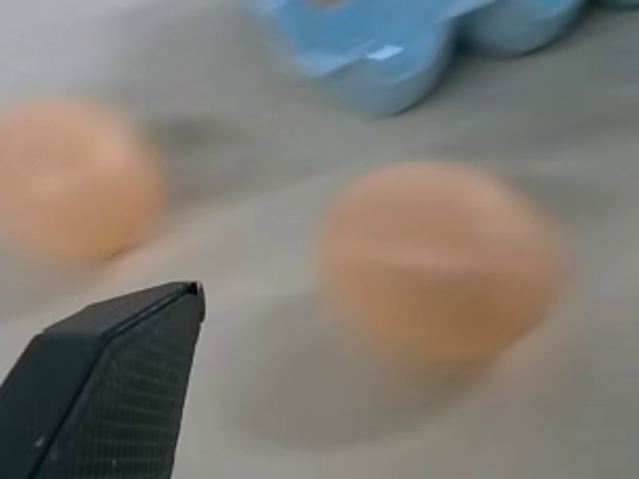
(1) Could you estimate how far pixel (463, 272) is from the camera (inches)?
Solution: 5.7 in.
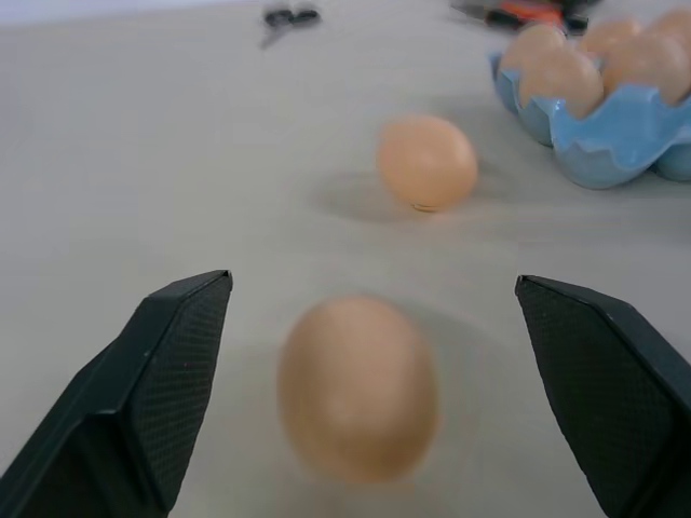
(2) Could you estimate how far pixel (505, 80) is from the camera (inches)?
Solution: 10.2 in.
